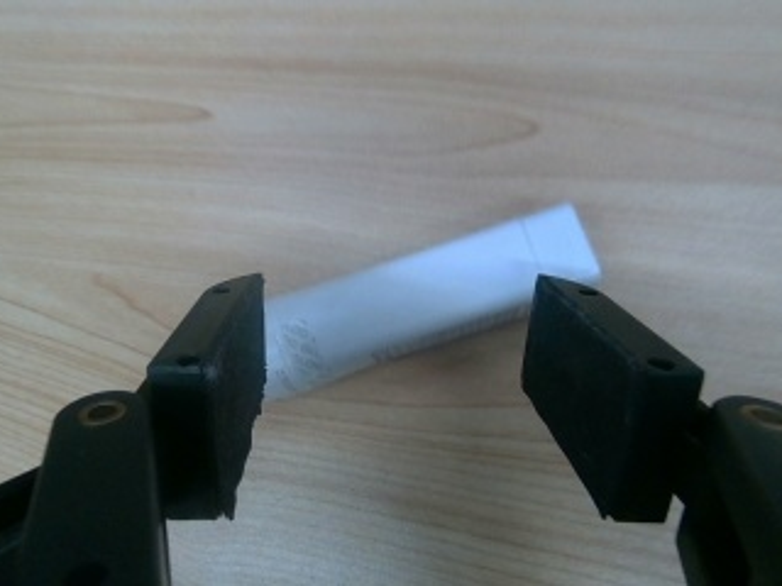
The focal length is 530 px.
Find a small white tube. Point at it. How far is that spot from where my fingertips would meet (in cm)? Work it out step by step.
Where the fingertips would meet: pixel (385, 323), depth ~ 11.2 cm
Small white tube: pixel (426, 313), depth ~ 11.9 cm
Ahead = object depth - fingertip depth = 11.9 - 11.2 = 0.7 cm
Right of the fingertips ~ 1.0 cm
Down from the fingertips ~ -0.2 cm
Total distance = sqrt(ahead**2 + right**2 + down**2) = sqrt(0.7**2 + 1.0**2 + (-0.2)**2) = 1.2 cm
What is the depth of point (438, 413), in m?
0.132
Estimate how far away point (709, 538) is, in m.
0.063
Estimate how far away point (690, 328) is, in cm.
12.3
